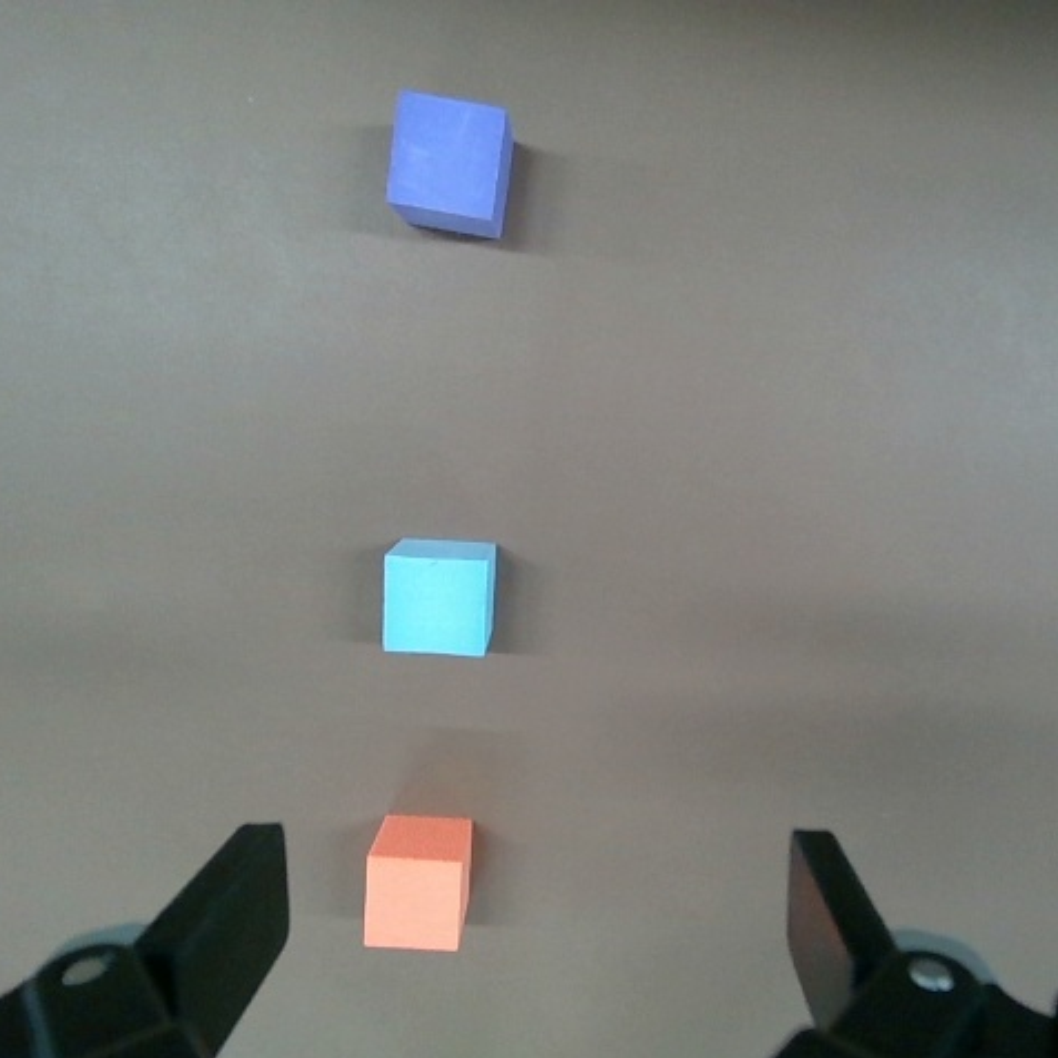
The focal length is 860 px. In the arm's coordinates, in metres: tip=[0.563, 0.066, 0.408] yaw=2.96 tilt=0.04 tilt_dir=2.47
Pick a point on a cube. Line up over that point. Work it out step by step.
Cube: pixel (416, 861)
Spot straight below the gripper: (559, 544)
Offset right in the image ≈ -0.096 m
Offset up in the image ≈ -0.196 m
Image right, in the arm's axes = (cos(yaw), sin(yaw)) = (cos(2.96), sin(2.96)) = (-0.984, 0.181)
Image up, in the arm's axes = (-sin(yaw), cos(yaw)) = (-0.181, -0.984)
Move = offset right × image right + offset up × image up = -0.096 × (-0.984, 0.181) + (-0.196) × (-0.181, -0.984) = (0.130, 0.175) m
New position = tip + move = (0.563, 0.066) + (0.130, 0.175) = (0.693, 0.241) m
Length of the move = √(0.130² + 0.175²) = 0.218 m
Lined up before the move (within 0.02 m)? 0.218 ≥ 0.02, so no
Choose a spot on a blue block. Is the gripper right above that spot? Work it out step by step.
Blue block: pixel (452, 150)
Spot straight below the gripper: (559, 544)
Offset right in the image ≈ -0.054 m
Offset up in the image ≈ 0.232 m
Image right, in the arm's axes = (cos(yaw), sin(yaw)) = (cos(2.96), sin(2.96)) = (-0.984, 0.181)
Image up, in the arm's axes = (-sin(yaw), cos(yaw)) = (-0.181, -0.984)
Move = offset right × image right + offset up × image up = -0.054 × (-0.984, 0.181) + 0.232 × (-0.181, -0.984) = (0.011, -0.238) m
New position = tip + move = (0.563, 0.066) + (0.011, -0.238) = (0.574, -0.172) m
Length of the move = √(0.011² + (-0.238)²) = 0.238 m
Lined up (within 0.02 m)? 0.238 ≥ 0.02, so no
